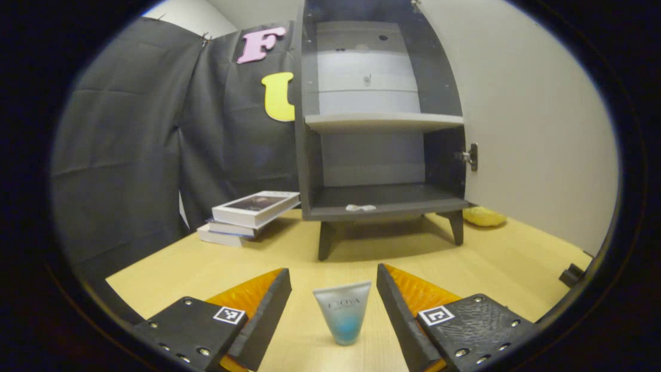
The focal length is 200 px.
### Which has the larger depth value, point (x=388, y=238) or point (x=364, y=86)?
point (x=364, y=86)

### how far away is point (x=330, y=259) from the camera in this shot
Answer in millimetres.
427 millimeters

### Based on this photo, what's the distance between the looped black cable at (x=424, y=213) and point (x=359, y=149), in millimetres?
not in the image

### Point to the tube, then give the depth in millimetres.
(x=343, y=315), 149 millimeters

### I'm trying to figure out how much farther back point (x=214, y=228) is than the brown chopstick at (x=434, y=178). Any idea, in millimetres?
not found

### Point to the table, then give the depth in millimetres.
(x=191, y=261), 374 millimeters

